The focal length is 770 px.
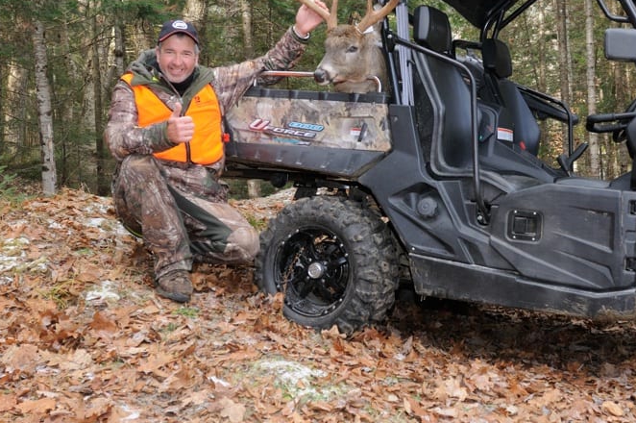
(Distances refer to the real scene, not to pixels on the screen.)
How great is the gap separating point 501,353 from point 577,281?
3.39ft

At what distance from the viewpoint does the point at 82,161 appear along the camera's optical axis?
15.3 metres

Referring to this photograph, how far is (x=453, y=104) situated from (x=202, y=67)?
6.15ft

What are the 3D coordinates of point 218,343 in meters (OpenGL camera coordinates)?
(-0.56, -0.76, -4.57)

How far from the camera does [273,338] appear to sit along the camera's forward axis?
472 cm

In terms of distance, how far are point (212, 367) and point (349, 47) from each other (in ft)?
8.13

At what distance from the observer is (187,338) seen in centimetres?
459

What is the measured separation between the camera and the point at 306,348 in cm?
464

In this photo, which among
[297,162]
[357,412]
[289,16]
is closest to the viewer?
[357,412]

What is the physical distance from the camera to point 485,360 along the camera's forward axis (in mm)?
5055

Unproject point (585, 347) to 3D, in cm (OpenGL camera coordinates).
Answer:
(190, -97, -535)

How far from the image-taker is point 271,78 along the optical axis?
6.36 m

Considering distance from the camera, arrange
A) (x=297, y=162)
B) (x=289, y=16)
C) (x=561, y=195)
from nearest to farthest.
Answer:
(x=561, y=195) < (x=297, y=162) < (x=289, y=16)

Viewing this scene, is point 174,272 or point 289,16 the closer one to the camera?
point 174,272

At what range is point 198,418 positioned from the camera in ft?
11.7

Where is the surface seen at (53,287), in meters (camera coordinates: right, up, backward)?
(-1.68, -0.48, -5.21)

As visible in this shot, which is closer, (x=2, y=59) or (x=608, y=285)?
(x=608, y=285)

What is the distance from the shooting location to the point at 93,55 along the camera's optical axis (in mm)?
15243

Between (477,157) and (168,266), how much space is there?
87.2 inches

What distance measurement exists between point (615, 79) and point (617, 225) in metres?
12.7

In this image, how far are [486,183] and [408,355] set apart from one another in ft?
3.95

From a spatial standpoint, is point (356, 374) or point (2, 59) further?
point (2, 59)

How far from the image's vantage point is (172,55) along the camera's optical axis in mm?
5529
